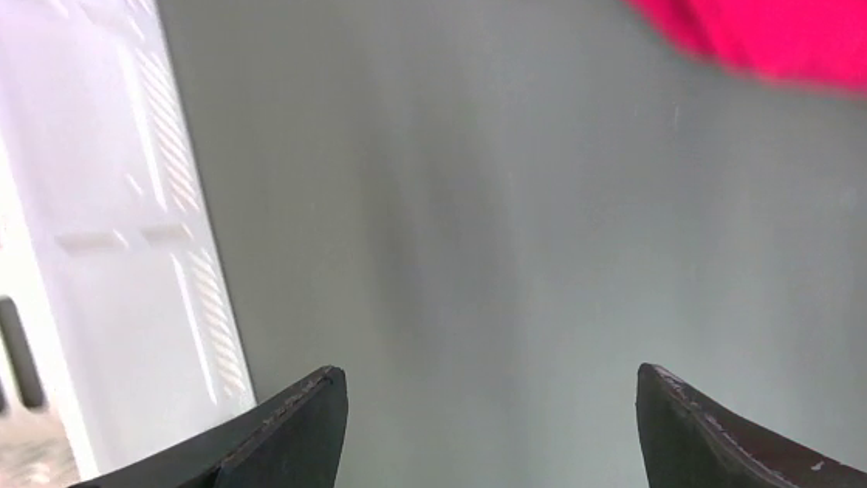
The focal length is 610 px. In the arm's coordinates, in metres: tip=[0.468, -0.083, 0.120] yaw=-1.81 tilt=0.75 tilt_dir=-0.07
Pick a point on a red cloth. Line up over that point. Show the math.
Red cloth: at (864, 11)
Going straight down, the gripper lands at: (531, 319)
Gap right in the picture ≈ 0.110 m
Gap up in the picture ≈ 0.105 m
Picture right, in the arm's axes = (cos(yaw), sin(yaw)) = (cos(-1.81), sin(-1.81)) = (-0.237, -0.972)
Picture up, in the arm's axes = (-sin(yaw), cos(yaw)) = (0.972, -0.237)
Move = gap right × picture right + gap up × picture up = 0.110 × (-0.237, -0.972) + 0.105 × (0.972, -0.237) = (0.076, -0.132) m
Target = tip + move = (0.468, -0.083) + (0.076, -0.132) = (0.544, -0.215) m
Distance to move = √(0.076² + (-0.132)²) = 0.152 m
Lined up before the move (within 0.02 m)? 0.152 ≥ 0.02, so no
